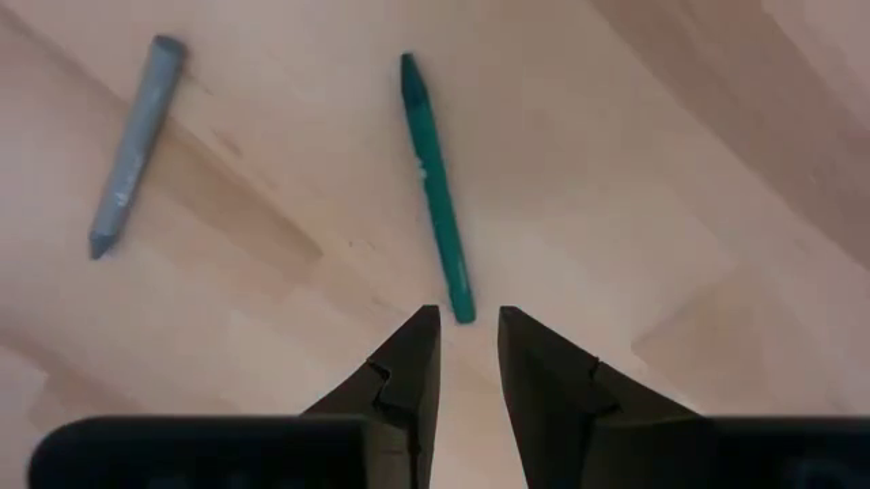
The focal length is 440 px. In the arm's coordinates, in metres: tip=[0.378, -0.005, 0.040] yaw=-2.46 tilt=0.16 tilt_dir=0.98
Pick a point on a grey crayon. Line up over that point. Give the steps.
Grey crayon: at (129, 141)
Spot straight below the gripper: (482, 252)
Gap right in the picture ~ -0.116 m
Gap up in the picture ~ 0.035 m
Picture right, in the arm's axes = (cos(yaw), sin(yaw)) = (cos(-2.46), sin(-2.46)) = (-0.777, -0.630)
Picture up, in the arm's axes = (-sin(yaw), cos(yaw)) = (0.630, -0.777)
Move = gap right * picture right + gap up * picture up = -0.116 * (-0.777, -0.630) + 0.035 * (0.630, -0.777) = (0.112, 0.046) m
New position = tip + move = (0.378, -0.005) + (0.112, 0.046) = (0.490, 0.041) m
Length of the move = sqrt(0.112**2 + 0.046**2) = 0.121 m
Lined up before the move (within 0.02 m)? 0.121 >= 0.02, so no
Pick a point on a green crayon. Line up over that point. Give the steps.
Green crayon: at (435, 184)
Spot straight below the gripper: (482, 252)
Gap right in the picture ~ -0.015 m
Gap up in the picture ~ 0.025 m
Picture right, in the arm's axes = (cos(yaw), sin(yaw)) = (cos(-2.46), sin(-2.46)) = (-0.777, -0.630)
Picture up, in the arm's axes = (-sin(yaw), cos(yaw)) = (0.630, -0.777)
Move = gap right * picture right + gap up * picture up = -0.015 * (-0.777, -0.630) + 0.025 * (0.630, -0.777) = (0.027, -0.010) m
New position = tip + move = (0.378, -0.005) + (0.027, -0.010) = (0.405, -0.015) m
Length of the move = sqrt(0.027**2 + (-0.010)**2) = 0.029 m
Lined up before the move (within 0.02 m)? 0.029 >= 0.02, so no
